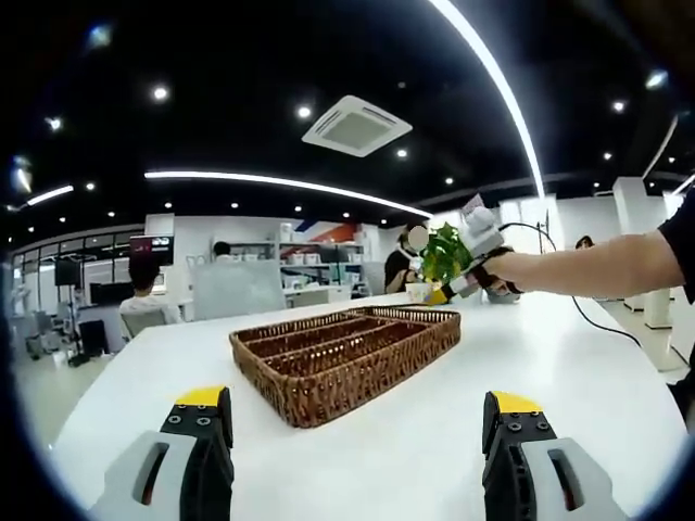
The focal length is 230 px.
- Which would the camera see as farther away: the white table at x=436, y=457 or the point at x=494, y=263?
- The point at x=494, y=263 is more distant.
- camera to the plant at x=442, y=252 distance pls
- That's 0.77 m.
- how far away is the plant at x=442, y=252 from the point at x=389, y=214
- Best guess: 4.49 m.
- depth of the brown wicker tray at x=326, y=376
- 0.18 m.
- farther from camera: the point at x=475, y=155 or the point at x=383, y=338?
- I think the point at x=475, y=155.
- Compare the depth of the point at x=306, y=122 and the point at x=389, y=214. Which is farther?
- The point at x=389, y=214 is deeper.
